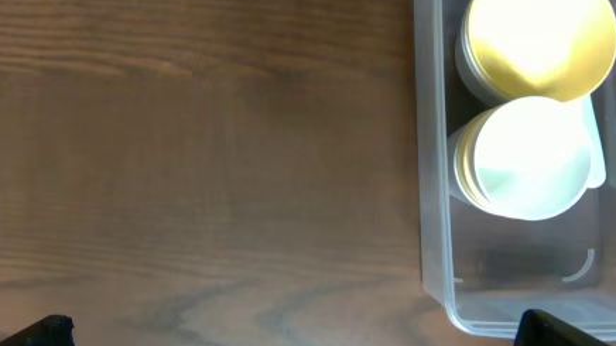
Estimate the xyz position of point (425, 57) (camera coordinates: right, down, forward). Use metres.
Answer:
(0.092, -0.091, 0.366)

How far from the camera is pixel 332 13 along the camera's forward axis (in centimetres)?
42.2

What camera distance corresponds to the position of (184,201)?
39.9 cm

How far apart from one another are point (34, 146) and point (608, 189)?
0.513m

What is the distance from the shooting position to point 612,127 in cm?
42.0

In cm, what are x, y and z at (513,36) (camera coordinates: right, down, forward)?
(16.4, -11.0, 37.4)

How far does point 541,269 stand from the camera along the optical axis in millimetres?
410

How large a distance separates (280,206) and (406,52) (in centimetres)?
18.1

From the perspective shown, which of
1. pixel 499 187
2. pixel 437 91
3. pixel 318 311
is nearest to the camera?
pixel 499 187

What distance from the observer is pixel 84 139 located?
400 millimetres

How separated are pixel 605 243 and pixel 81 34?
0.507 metres

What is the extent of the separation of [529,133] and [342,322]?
0.214m

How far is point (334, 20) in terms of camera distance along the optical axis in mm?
422

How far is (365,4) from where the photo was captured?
1.394ft

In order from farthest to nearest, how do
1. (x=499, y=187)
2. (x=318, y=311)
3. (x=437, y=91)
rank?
(x=318, y=311), (x=437, y=91), (x=499, y=187)

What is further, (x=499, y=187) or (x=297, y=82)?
(x=297, y=82)

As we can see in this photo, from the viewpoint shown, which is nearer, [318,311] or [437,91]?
[437,91]

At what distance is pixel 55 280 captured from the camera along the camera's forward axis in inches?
15.21

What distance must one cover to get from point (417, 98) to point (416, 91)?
0.041 feet

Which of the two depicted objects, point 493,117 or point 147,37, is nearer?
point 493,117

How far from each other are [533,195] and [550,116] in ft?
0.168

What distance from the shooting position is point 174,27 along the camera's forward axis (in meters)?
0.413

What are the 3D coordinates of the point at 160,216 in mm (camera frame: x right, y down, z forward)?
(-130, 38, 397)
